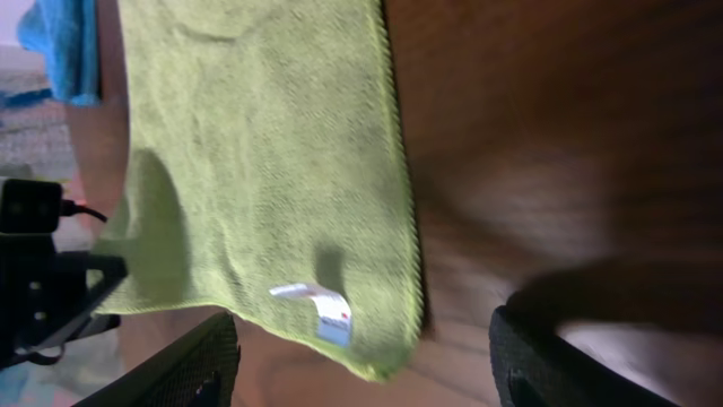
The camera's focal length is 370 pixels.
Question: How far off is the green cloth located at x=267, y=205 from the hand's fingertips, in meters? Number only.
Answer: 0.091

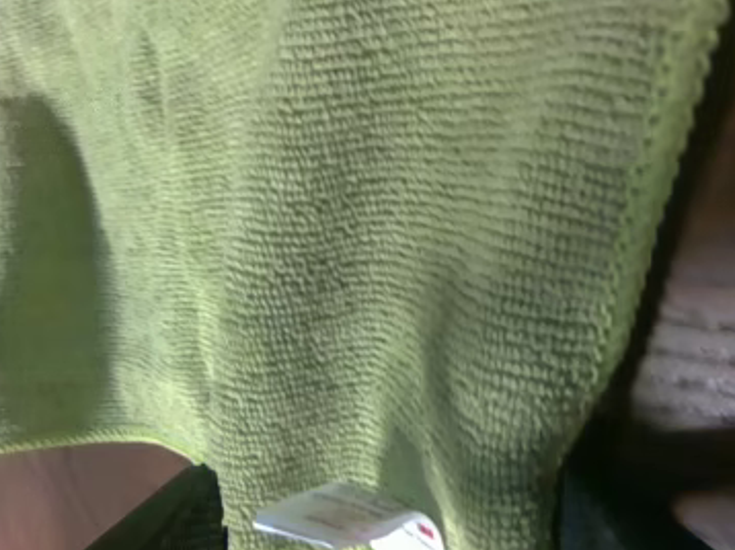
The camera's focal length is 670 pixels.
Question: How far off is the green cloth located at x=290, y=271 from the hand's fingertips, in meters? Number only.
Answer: 0.043

